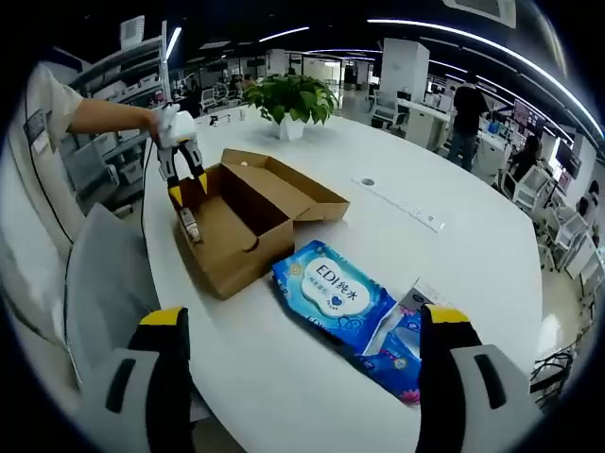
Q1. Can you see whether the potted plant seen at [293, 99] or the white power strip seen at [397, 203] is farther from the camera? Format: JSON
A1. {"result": "potted plant"}

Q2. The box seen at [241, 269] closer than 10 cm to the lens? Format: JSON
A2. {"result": false}

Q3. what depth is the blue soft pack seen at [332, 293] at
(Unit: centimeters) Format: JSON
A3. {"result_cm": 26.9}

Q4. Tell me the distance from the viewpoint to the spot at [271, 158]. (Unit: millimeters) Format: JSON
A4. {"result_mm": 554}

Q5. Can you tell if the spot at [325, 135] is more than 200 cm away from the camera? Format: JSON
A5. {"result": false}

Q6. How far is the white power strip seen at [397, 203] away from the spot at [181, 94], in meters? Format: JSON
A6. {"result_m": 6.757}

